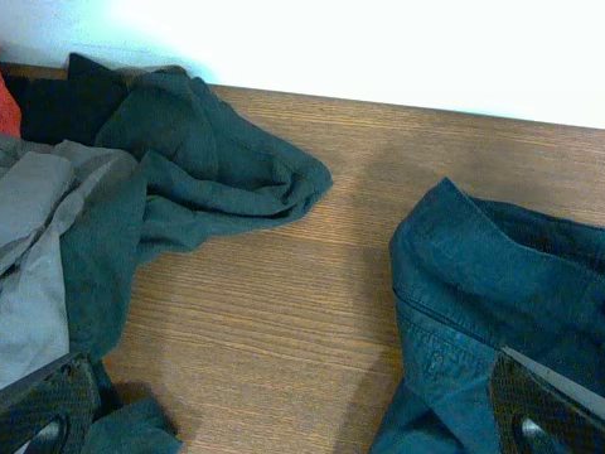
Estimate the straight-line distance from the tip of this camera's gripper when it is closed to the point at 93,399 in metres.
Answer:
0.048

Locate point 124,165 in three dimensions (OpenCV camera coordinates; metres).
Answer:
(-0.150, -0.051, 0.340)

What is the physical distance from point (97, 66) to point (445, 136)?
343mm

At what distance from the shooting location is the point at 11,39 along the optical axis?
390mm

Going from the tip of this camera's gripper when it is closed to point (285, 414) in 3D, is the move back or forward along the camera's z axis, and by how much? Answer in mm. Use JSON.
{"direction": "forward", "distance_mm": 227}

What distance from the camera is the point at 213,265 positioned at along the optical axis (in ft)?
1.172

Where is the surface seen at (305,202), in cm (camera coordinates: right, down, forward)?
(0.3, -2.1, 35.9)

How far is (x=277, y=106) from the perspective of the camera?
40.7cm

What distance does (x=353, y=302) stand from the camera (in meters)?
0.349

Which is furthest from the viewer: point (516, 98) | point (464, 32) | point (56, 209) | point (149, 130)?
point (516, 98)

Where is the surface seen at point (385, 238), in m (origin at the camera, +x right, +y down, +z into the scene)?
(0.073, 0.011, 0.366)

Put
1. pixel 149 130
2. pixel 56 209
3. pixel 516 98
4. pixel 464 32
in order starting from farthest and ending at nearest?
pixel 516 98, pixel 149 130, pixel 464 32, pixel 56 209

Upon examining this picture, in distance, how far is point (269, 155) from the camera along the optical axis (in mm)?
368

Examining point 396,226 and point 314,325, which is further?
point 396,226

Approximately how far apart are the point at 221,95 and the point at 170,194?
0.144 m

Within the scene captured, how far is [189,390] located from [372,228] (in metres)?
0.205

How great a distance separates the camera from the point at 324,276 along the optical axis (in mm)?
355

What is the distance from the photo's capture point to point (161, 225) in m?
0.317

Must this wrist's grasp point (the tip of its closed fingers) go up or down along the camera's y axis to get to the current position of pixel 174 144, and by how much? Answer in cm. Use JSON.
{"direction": "up", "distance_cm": 10.3}

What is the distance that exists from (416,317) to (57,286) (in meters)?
0.253

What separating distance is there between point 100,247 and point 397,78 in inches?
11.40

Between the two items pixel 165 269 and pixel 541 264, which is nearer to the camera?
pixel 541 264

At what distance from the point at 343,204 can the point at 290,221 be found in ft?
0.184

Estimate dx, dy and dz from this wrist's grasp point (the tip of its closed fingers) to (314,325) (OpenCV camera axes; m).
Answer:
(0.013, 0.049, 0.247)

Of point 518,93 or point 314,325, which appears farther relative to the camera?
point 518,93

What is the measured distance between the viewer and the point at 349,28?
32.7cm

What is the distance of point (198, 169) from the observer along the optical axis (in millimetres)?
342
